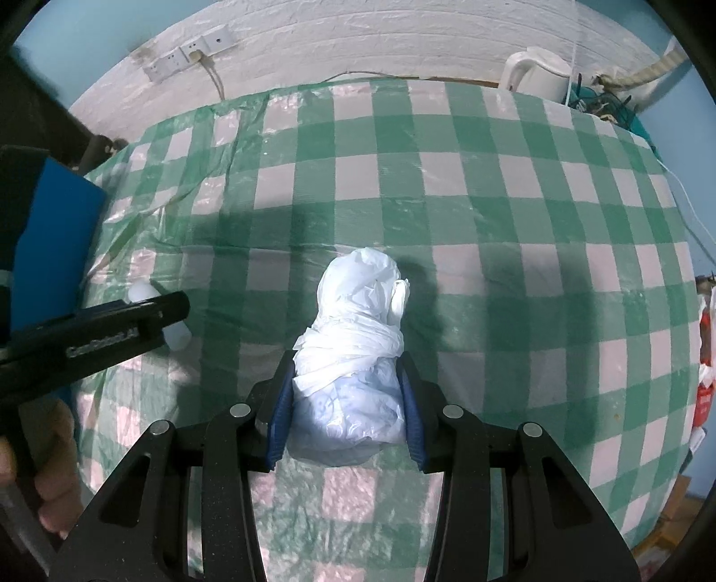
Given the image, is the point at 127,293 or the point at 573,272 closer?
the point at 573,272

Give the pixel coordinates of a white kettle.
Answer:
[537, 72]

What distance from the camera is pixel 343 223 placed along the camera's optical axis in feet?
0.568

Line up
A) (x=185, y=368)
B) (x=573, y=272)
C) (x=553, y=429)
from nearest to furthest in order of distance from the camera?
(x=553, y=429) < (x=573, y=272) < (x=185, y=368)

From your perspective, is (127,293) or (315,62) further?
(315,62)

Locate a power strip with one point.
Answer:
(185,59)

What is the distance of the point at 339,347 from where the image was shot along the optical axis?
0.301 feet

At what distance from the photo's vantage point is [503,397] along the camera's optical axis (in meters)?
0.132

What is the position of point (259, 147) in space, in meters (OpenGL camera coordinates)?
(-0.069, 0.114, -0.192)

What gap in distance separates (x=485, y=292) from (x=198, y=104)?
103.1cm

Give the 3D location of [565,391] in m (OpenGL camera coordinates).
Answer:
(0.136, -0.062, -0.122)

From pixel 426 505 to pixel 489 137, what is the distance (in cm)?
24.7

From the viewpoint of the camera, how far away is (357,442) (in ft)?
0.262

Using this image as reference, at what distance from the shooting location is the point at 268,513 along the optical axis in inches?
4.88

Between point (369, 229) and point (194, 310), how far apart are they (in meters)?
0.132

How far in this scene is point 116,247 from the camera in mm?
183

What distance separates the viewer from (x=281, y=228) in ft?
0.586

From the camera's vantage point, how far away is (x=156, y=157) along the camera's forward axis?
0.207 meters

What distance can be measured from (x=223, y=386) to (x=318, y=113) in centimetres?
21.1
